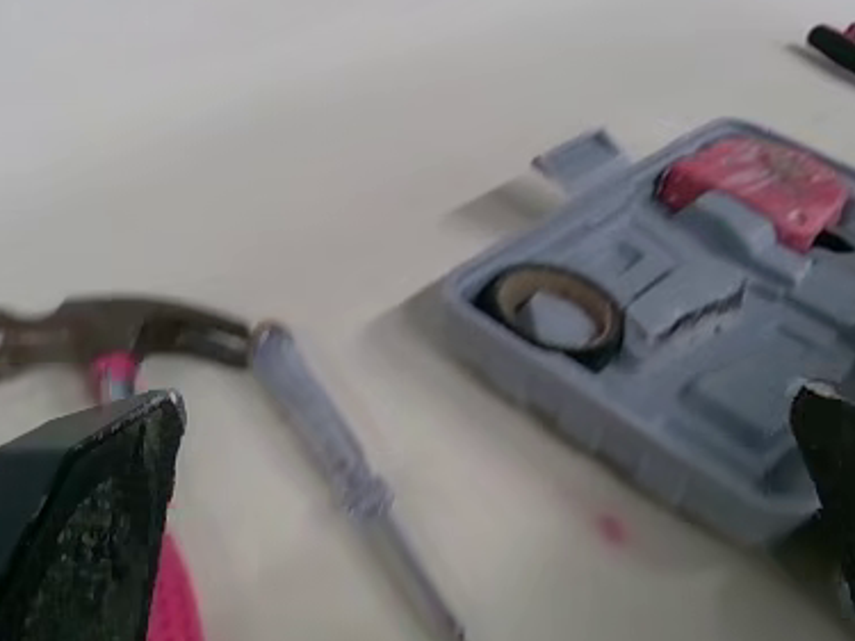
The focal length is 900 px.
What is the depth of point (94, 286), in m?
0.27
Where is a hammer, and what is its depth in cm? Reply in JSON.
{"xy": [101, 336], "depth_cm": 23.9}
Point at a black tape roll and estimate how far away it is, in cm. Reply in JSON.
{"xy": [518, 286], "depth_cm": 27.0}
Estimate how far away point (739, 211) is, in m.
0.32
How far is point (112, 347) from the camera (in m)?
0.24
